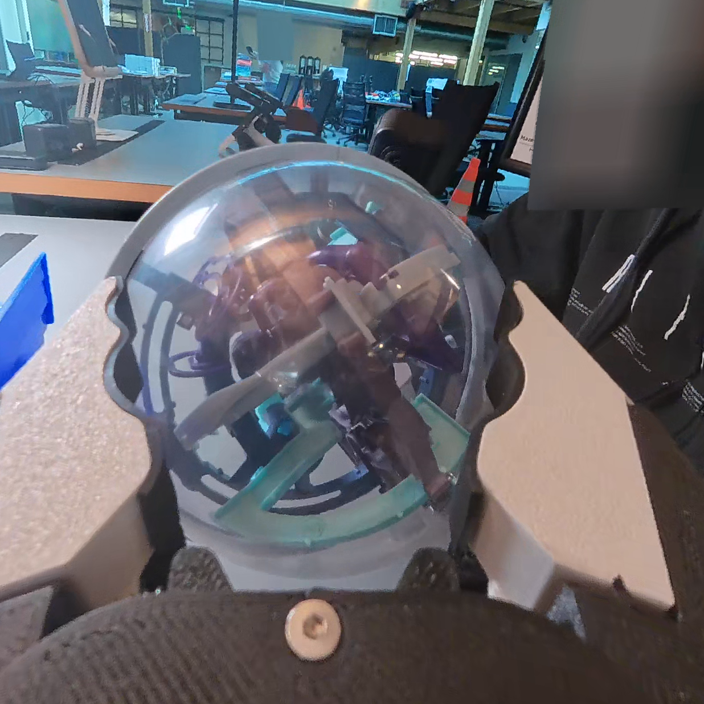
With the point at (270, 456) set to zero depth, the point at (233, 85) sits at 97.0 centimetres.
In this photo, of the maze ball @ (302, 348) and the point at (629, 225), the more distant one is the point at (629, 225).
Measured point to point, the point at (369, 245) and the maze ball @ (302, 348) are 3.7 centimetres apart.
The point at (298, 410) lies at roughly 13.1 centimetres from the camera.
Seen from the camera, of the point at (517, 289) and the point at (526, 544) the further one is the point at (517, 289).
The distance from the camera to the point at (369, 245) is 13.5 centimetres.
The estimated distance from the point at (270, 456) to the point at (298, 410) is 1.7 centimetres.
